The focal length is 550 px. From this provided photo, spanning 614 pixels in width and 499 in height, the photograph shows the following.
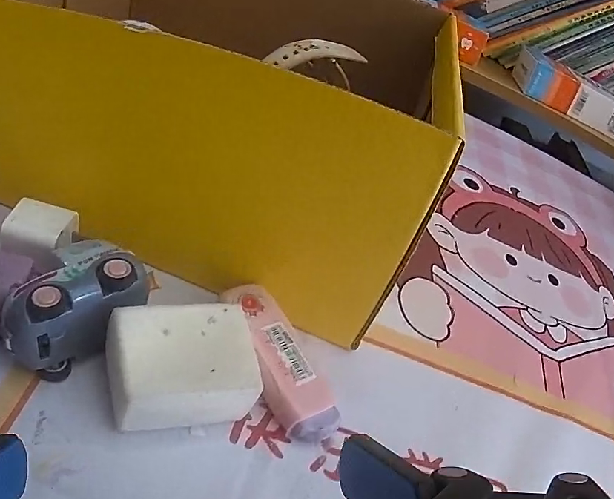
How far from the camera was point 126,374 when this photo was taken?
18.0 cm

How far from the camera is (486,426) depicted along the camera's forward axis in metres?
0.252

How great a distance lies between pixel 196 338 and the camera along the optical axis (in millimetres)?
200

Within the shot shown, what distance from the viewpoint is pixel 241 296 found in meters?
0.233

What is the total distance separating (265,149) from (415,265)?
0.153 m

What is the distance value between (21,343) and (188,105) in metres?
0.108

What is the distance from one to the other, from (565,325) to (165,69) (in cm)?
28.4

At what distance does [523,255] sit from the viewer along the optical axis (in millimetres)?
374

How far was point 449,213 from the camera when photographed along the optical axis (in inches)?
15.01

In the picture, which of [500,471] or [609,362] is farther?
[609,362]

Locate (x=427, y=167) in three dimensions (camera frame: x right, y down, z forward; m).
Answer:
(0.043, -0.029, 0.191)

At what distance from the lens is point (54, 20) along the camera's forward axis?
0.611ft

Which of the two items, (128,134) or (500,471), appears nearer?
(128,134)

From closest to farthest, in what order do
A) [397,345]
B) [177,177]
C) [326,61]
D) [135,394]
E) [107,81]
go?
1. [135,394]
2. [107,81]
3. [177,177]
4. [397,345]
5. [326,61]

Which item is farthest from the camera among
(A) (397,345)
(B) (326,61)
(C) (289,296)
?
(B) (326,61)

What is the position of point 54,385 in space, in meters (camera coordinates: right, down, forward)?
(-0.099, 0.053, 0.198)

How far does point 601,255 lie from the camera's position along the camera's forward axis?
1.384 ft

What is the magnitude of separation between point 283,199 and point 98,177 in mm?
84

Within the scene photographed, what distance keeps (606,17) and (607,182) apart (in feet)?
0.624

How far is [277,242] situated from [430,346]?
10.6 cm

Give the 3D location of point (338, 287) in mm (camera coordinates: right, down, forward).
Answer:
(13, 16, 236)

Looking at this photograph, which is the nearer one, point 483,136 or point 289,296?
point 289,296

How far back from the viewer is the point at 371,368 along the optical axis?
25.7cm
